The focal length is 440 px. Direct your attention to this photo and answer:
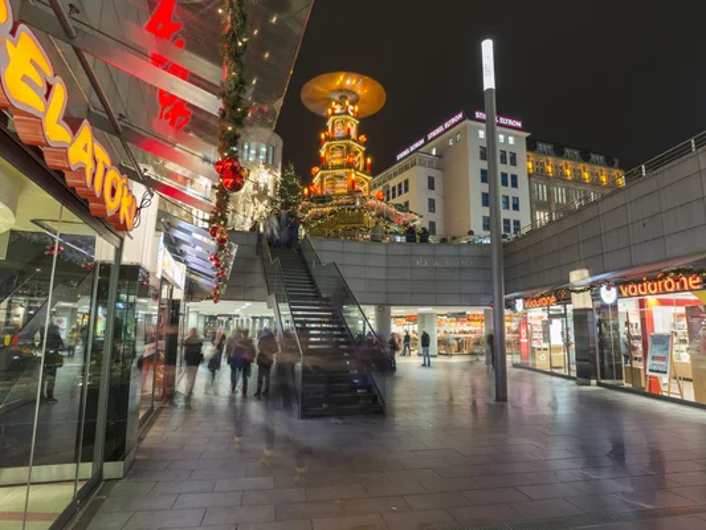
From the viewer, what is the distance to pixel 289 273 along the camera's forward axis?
1607 cm

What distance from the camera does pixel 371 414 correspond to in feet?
31.5

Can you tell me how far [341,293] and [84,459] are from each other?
923 cm

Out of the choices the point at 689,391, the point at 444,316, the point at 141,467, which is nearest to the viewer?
the point at 141,467

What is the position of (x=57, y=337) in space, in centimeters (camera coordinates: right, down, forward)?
(-326, 80, 483)

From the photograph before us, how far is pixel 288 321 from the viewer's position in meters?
12.0

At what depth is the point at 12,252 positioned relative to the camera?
12.9 feet

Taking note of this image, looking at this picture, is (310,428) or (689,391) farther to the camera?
(689,391)

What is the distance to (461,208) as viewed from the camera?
52.1 meters

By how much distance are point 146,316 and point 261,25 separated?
4.75 m

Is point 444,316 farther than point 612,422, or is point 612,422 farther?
point 444,316

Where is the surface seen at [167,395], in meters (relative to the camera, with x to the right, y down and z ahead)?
(-4.77, 3.35, 11.27)

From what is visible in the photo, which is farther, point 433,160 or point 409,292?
point 433,160

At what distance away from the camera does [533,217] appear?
5591 centimetres

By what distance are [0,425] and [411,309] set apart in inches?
829

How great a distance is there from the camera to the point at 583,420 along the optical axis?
9.11 metres

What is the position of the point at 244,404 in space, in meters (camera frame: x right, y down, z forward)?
(-2.61, 3.36, 10.54)

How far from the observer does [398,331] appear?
35.7 metres

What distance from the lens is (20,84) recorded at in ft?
6.57

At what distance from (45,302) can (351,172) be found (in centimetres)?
2894

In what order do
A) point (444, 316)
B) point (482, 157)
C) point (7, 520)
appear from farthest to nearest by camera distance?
point (482, 157) > point (444, 316) > point (7, 520)

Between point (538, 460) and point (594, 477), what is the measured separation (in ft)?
2.81

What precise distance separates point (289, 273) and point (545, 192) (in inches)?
2020
